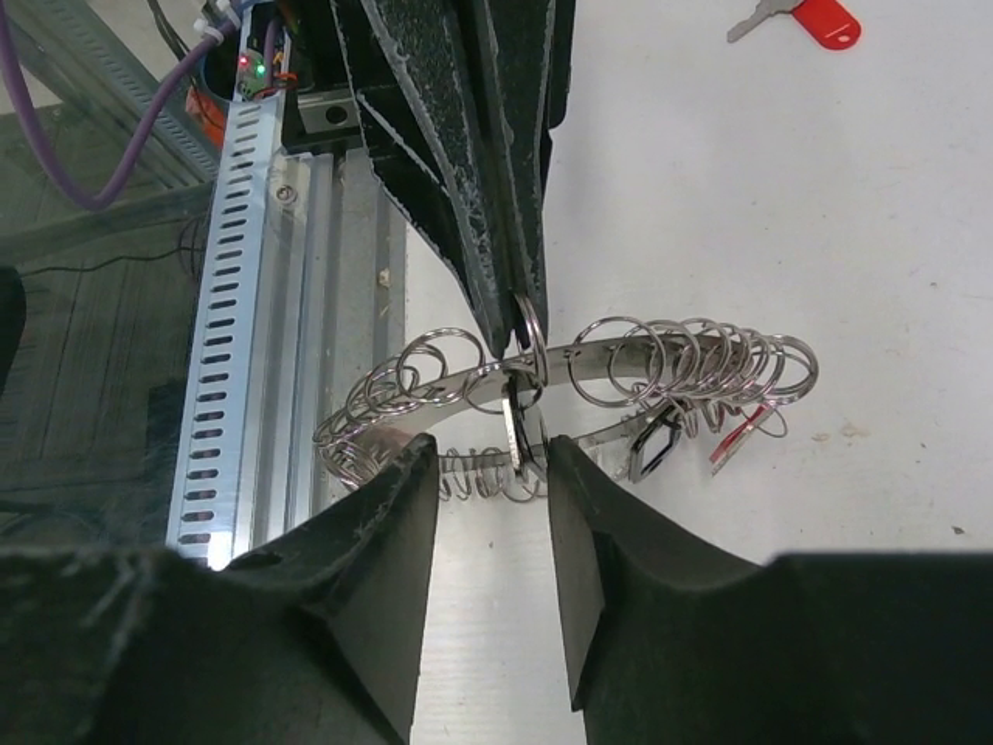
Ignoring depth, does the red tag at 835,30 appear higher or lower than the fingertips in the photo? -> Higher.
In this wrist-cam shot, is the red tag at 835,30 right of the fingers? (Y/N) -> Y.
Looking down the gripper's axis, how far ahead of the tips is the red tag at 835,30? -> 27.6 centimetres.
